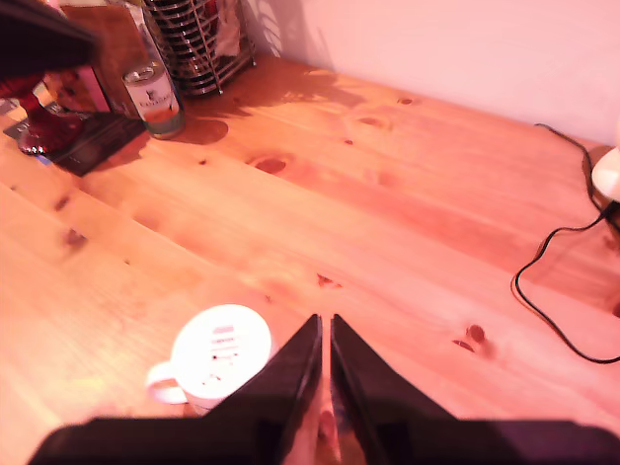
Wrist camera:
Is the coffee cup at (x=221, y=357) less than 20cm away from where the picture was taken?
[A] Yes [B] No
[B]
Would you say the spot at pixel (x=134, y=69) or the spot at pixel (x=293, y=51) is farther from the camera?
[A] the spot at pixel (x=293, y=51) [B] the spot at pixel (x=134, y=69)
[A]
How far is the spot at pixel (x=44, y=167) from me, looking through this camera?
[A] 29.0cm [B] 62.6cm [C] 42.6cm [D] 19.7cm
[B]
